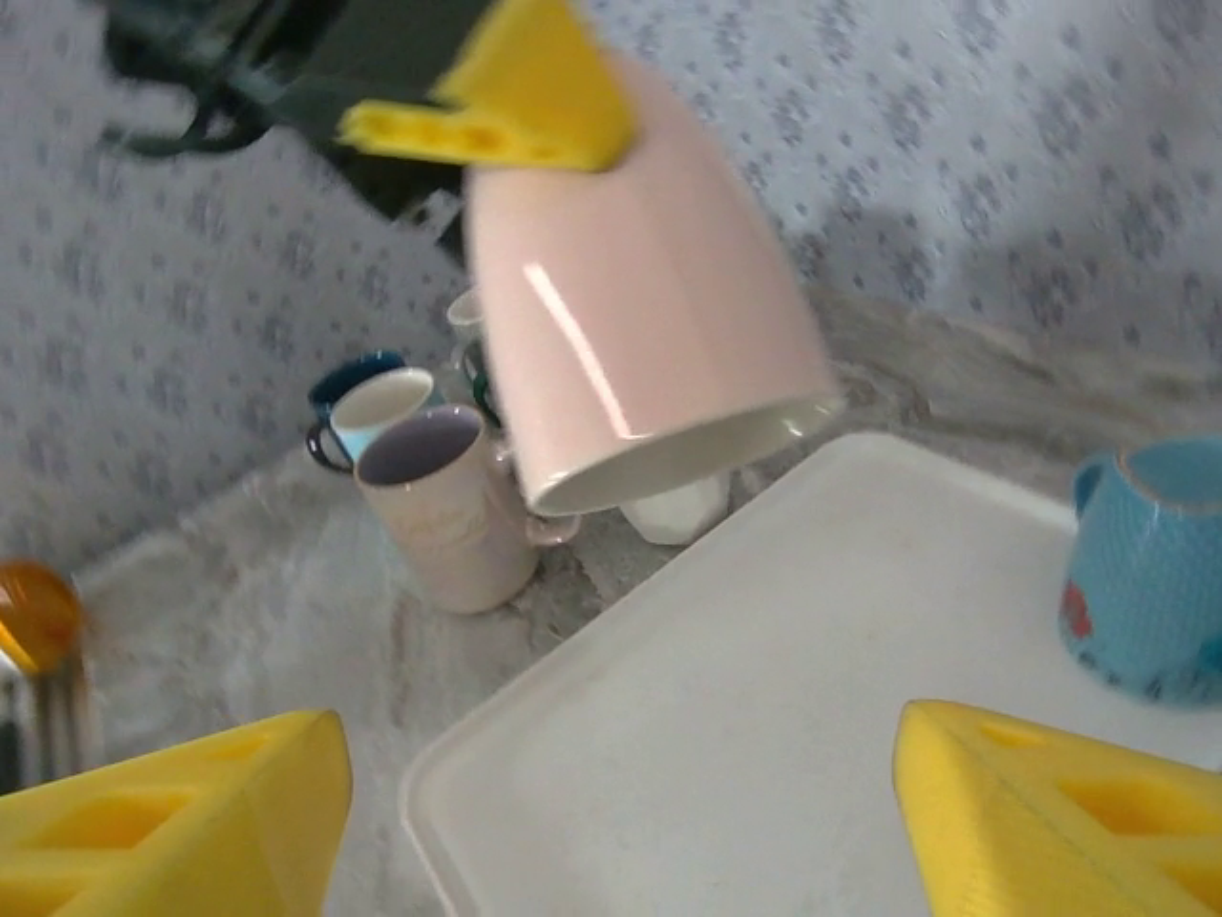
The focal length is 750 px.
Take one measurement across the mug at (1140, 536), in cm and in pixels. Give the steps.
Actual size ≈ 11.1 cm
Edge pixels: (1140, 449), (1140, 696)
Size in pixels = 696 - 449 = 247 px
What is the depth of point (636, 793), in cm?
36.6
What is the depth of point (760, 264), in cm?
17.0
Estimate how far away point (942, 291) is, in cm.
62.5
